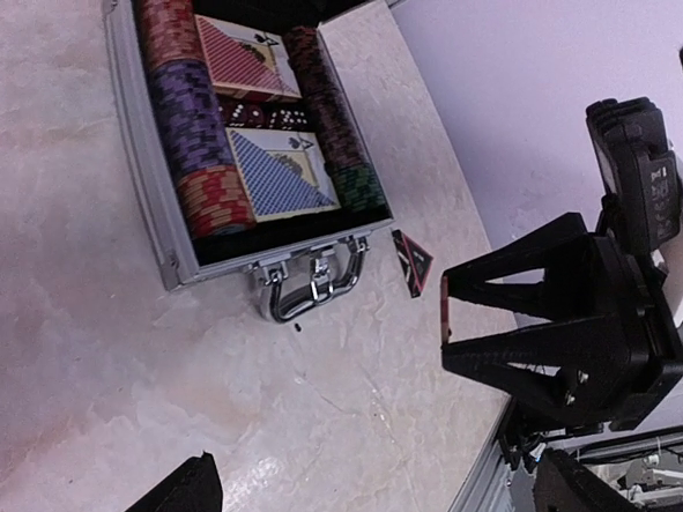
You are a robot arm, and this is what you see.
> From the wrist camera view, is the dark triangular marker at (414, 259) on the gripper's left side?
No.
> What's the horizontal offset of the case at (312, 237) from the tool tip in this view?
Maybe 3.8 cm to the left.
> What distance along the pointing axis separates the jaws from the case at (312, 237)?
Around 18.0 cm to go.
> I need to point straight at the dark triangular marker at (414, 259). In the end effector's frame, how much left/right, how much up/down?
You'd move 4.3 cm to the right and 7.5 cm down.
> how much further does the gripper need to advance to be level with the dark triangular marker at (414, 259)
Around 31.1 cm forward.
